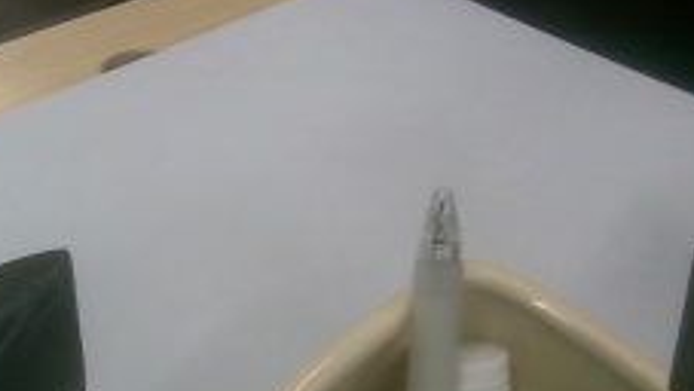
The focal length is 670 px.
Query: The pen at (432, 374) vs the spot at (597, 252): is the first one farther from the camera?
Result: No
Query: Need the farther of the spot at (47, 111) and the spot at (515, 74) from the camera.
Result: The spot at (515, 74)
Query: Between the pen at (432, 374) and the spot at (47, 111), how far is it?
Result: 29.0 cm
